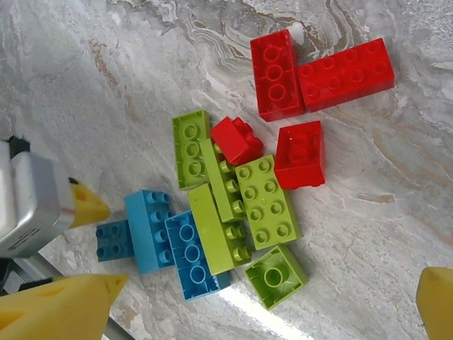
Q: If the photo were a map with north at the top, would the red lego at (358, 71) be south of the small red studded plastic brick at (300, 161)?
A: no
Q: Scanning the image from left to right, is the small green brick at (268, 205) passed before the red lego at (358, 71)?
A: yes
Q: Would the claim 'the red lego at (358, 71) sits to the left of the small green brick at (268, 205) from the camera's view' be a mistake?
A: yes
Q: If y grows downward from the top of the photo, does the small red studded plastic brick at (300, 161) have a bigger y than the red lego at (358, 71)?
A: yes
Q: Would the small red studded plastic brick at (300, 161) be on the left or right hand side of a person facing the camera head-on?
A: left
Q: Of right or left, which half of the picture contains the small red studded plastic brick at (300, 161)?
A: right
